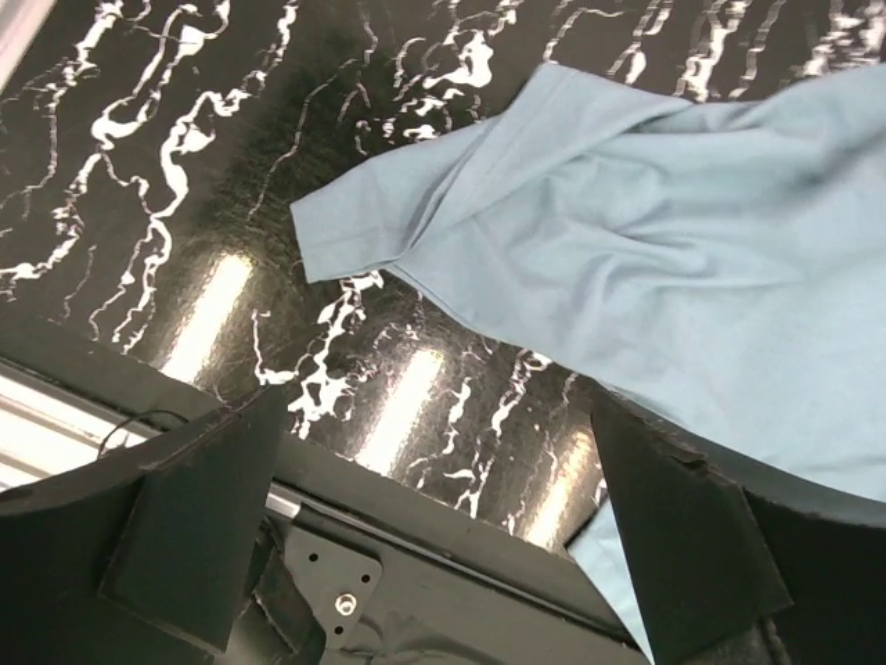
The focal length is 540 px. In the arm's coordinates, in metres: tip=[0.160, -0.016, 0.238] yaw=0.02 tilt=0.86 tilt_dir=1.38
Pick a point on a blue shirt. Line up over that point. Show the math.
Blue shirt: pixel (692, 277)
Where the gripper would land: (361, 352)
Gap right in the image ~ 0.264 m
Gap up in the image ~ 0.061 m
Image right, in the arm's axes = (cos(yaw), sin(yaw)) = (cos(0.02), sin(0.02)) = (1.000, 0.020)
Image up, in the arm's axes = (-sin(yaw), cos(yaw)) = (-0.020, 1.000)
Move = gap right * image right + gap up * image up = 0.264 * (1.000, 0.020) + 0.061 * (-0.020, 1.000) = (0.263, 0.066) m
Target = tip + move = (0.160, -0.016) + (0.263, 0.066) = (0.423, 0.050) m
Distance to move = sqrt(0.263**2 + 0.066**2) = 0.271 m
Already lined up (within 0.02 m)? 0.271 >= 0.02, so no
